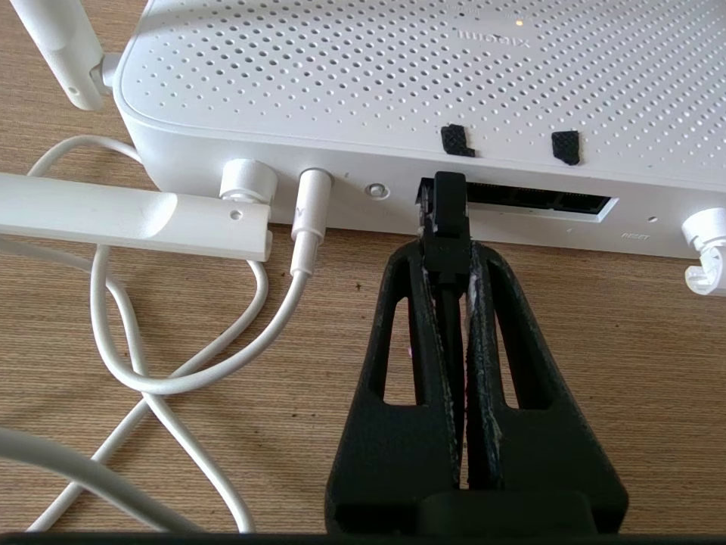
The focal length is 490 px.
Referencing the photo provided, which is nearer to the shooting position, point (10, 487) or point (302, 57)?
point (10, 487)

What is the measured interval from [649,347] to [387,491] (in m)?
0.106

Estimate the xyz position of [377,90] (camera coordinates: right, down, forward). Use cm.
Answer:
(0.4, -4.9, 13.1)

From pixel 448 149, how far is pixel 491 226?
0.031 m

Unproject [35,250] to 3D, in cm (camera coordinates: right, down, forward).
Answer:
(-8.1, -0.5, 12.8)

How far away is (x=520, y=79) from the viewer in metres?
0.138

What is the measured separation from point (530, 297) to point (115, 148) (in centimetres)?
13.7

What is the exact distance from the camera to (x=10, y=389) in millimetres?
122

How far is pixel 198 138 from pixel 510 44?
0.310 feet

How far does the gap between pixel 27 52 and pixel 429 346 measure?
18.1 cm

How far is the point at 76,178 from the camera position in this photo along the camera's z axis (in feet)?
0.516

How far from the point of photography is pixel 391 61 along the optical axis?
0.138 metres

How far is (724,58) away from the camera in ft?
0.489

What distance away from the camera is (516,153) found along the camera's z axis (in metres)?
0.124

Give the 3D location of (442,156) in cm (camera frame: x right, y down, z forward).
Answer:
(2.0, -2.9, 12.3)

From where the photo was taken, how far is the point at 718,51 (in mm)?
150

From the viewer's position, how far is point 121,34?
18.8 centimetres

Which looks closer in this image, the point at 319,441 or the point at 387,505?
the point at 387,505

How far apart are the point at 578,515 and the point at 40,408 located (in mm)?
120

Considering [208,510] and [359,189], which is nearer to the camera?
[208,510]

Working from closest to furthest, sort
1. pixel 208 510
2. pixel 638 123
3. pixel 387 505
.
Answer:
pixel 387 505 → pixel 208 510 → pixel 638 123

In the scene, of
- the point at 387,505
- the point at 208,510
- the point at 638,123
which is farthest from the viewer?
the point at 638,123

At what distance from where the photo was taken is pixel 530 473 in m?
0.068
